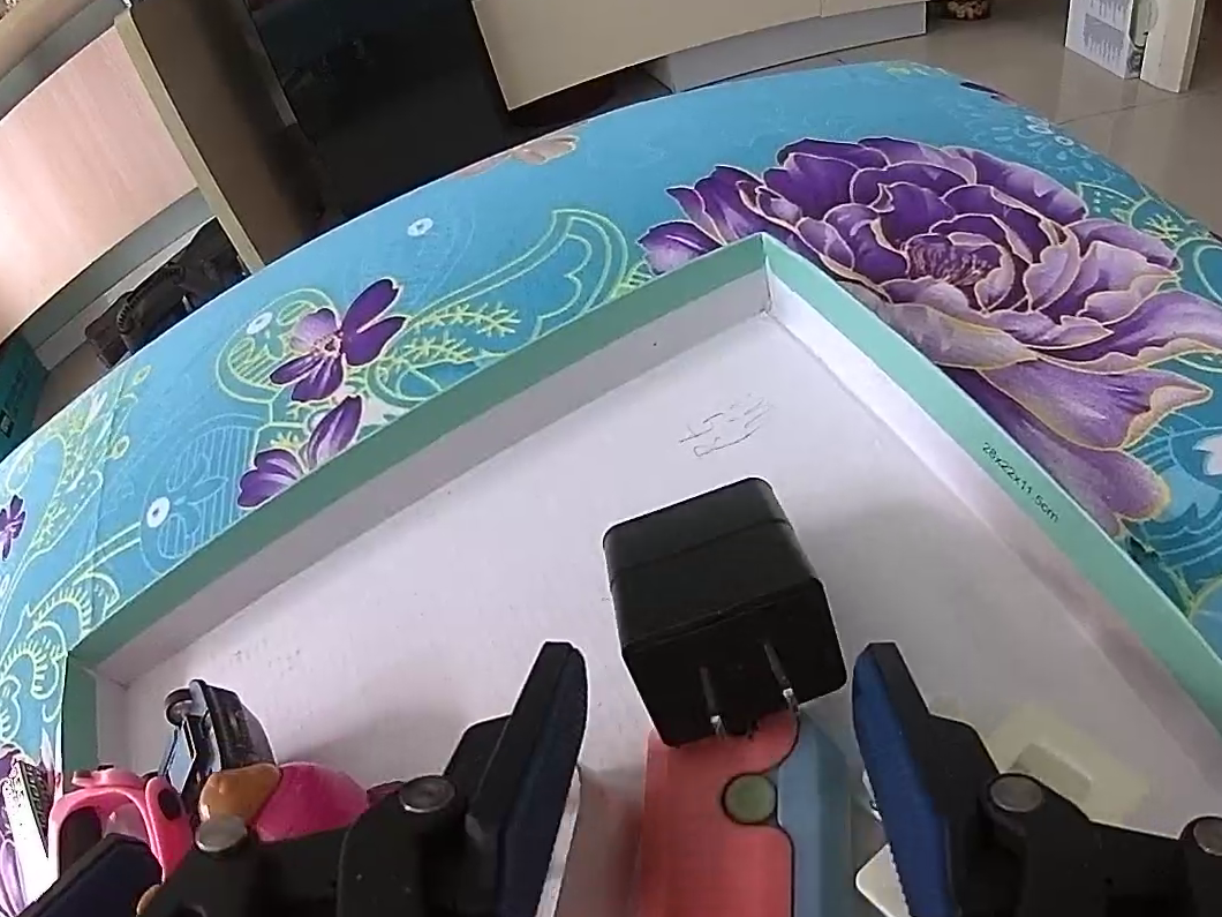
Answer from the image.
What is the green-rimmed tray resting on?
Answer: A blue floral-patterned surface
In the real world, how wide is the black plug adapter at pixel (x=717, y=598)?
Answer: 3.6 cm
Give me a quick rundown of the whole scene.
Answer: An open gripper is over a shallow white box lid or tray with a green rim, set on a blue surface with purple flowers. Inside are a black plug adapter, a red and blue item with a green dot, and some small colourful items at the left. Furniture and a tiled floor are visible behind.
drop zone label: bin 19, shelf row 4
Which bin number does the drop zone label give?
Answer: Bin 19
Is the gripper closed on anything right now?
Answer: No, the jaws look open
